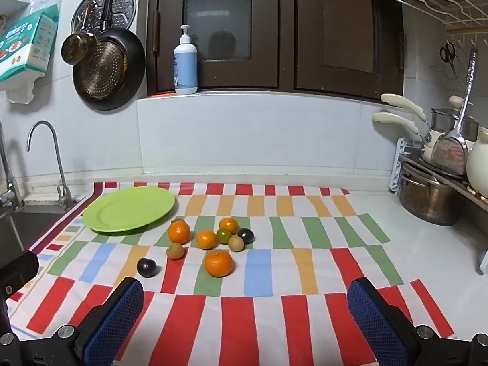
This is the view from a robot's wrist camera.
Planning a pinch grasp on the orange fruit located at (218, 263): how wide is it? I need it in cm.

4.3 centimetres

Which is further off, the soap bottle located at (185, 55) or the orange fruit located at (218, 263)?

The soap bottle

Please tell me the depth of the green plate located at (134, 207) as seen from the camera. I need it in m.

0.537 metres

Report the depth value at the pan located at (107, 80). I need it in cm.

48.4 centimetres

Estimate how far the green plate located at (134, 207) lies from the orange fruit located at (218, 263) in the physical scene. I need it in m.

0.308 metres

